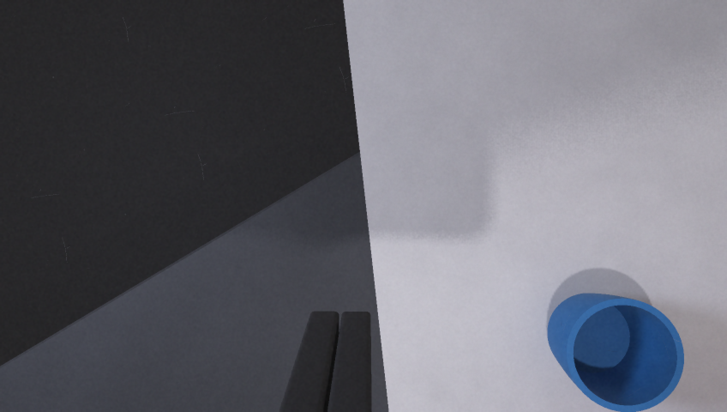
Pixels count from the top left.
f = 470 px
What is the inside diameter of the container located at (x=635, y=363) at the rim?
2.2 inches
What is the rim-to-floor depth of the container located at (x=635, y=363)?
1.9 inches
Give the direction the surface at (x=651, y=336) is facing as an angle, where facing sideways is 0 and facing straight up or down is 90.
4°
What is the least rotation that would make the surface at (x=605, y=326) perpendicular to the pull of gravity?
0°
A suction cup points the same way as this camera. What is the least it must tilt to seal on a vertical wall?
84°
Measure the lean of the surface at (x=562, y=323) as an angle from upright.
4°
